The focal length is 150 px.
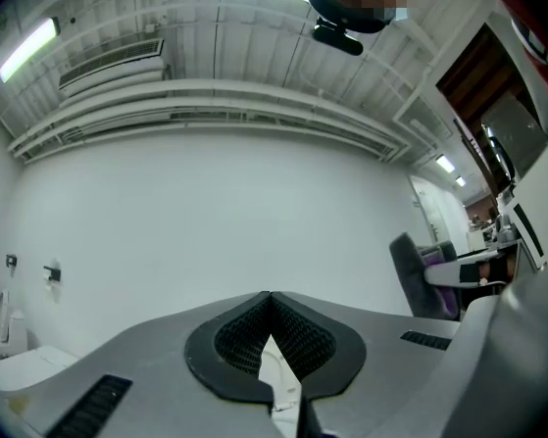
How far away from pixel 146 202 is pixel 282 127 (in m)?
1.476

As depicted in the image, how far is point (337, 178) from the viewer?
1.559 meters

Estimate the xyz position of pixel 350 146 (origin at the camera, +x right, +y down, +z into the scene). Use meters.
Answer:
(1.145, -1.077, 1.959)

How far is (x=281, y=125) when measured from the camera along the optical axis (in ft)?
4.706

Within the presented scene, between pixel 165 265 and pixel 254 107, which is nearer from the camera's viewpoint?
pixel 165 265

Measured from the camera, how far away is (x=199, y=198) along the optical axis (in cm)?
105.1

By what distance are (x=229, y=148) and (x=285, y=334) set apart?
5.015 ft

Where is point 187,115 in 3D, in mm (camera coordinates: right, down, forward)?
(-899, -1114, 1234)

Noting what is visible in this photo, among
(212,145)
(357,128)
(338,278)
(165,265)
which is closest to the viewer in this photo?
(165,265)

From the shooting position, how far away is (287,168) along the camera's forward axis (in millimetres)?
1414

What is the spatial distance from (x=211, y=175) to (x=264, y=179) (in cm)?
45.7

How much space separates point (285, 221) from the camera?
3.821 ft

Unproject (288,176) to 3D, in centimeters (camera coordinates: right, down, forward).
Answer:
(14.1, -39.9, 136.9)

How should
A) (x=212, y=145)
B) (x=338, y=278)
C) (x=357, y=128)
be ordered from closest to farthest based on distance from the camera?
(x=338, y=278) < (x=212, y=145) < (x=357, y=128)

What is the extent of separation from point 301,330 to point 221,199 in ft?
3.707

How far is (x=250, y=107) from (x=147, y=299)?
1728mm

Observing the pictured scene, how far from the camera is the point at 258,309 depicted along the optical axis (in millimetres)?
88

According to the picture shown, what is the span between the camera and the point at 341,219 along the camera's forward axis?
1332 mm

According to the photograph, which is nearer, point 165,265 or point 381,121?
point 165,265

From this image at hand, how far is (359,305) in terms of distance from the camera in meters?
1.033

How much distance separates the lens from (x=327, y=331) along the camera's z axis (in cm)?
5.8

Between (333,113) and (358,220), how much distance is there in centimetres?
121.5

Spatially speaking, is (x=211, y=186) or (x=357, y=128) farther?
(x=357, y=128)
